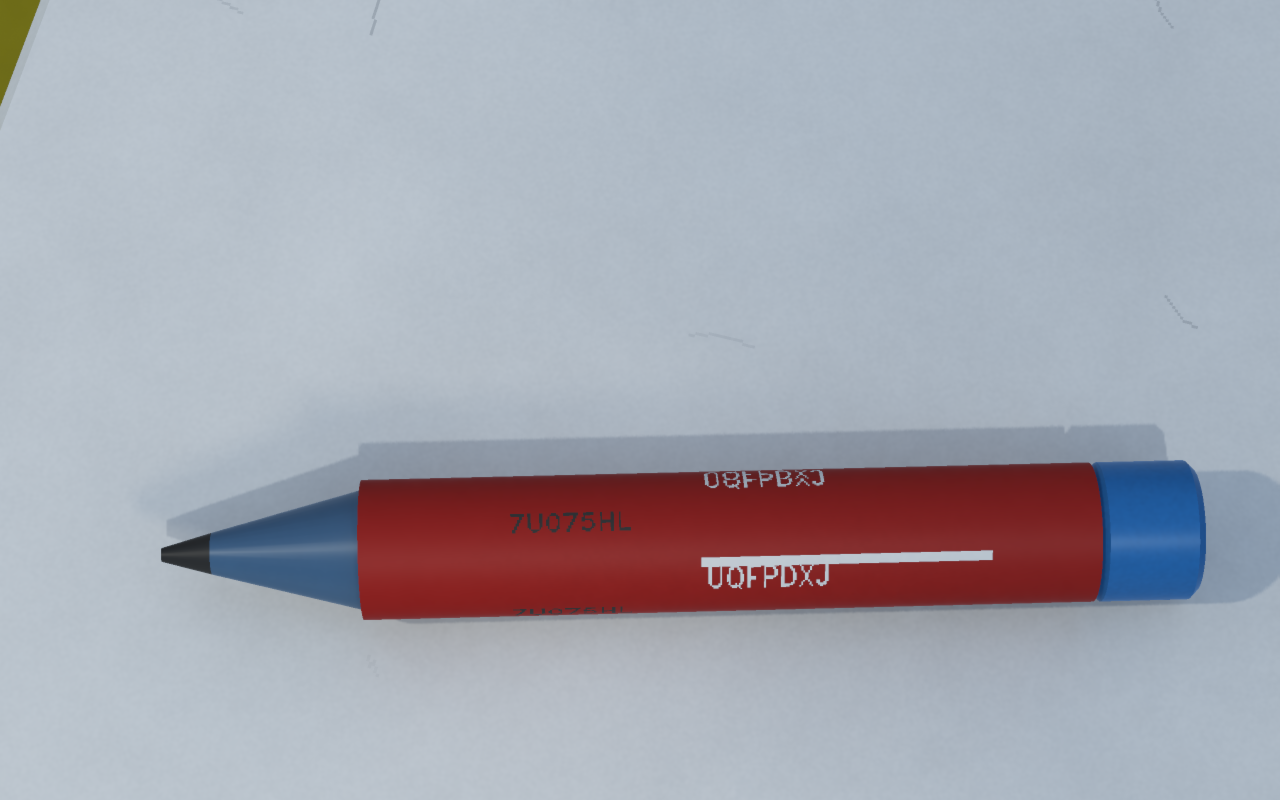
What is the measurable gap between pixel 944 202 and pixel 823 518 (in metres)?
0.061

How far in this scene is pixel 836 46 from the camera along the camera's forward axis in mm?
410

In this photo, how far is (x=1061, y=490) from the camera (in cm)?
36.5

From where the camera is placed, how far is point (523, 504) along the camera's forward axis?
36.3cm

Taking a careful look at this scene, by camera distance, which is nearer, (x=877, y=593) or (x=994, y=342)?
(x=877, y=593)

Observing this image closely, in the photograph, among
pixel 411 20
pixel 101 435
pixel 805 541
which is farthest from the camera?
pixel 411 20

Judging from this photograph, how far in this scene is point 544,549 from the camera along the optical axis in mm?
361

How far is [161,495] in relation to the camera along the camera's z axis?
0.382 m

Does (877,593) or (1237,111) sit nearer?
(877,593)

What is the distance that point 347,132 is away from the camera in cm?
40.3

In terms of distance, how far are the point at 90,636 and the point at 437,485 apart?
2.04 inches

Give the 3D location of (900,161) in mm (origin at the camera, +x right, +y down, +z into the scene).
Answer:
(37, -34, 403)

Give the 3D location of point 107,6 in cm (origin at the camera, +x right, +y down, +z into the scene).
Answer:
(-7.8, -5.7, 41.0)

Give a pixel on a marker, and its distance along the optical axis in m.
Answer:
(730,540), 0.362 m

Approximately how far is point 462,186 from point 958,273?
0.071m

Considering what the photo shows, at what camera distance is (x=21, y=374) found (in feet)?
1.275

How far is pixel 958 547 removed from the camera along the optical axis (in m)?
0.363

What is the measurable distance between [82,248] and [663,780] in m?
0.112
